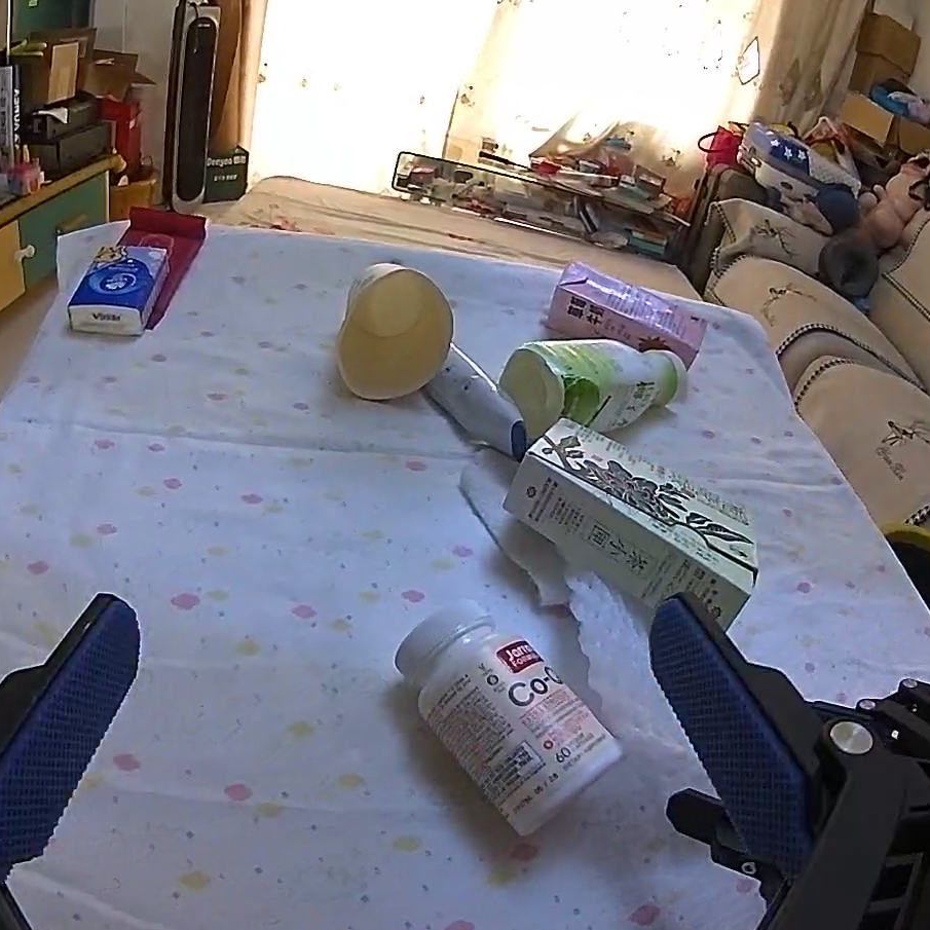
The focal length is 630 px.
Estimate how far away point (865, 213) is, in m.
1.823
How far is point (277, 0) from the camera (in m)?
2.341
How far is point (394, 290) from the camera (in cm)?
34.9
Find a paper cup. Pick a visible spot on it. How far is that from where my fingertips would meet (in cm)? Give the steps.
Where the fingertips would meet: at (385, 596), depth ≈ 13.1 cm
Paper cup: at (395, 330), depth ≈ 35.9 cm
Ahead = object depth - fingertip depth = 35.9 - 13.1 = 22.8 cm
Right of the fingertips ≈ 0.5 cm
Down from the fingertips ≈ -9.2 cm
Straight-line distance = √(ahead² + right² + down²) = √(22.8² + 0.5² + (-9.2)²) = 24.6 cm
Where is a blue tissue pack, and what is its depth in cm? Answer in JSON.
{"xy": [115, 293], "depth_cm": 38.5}
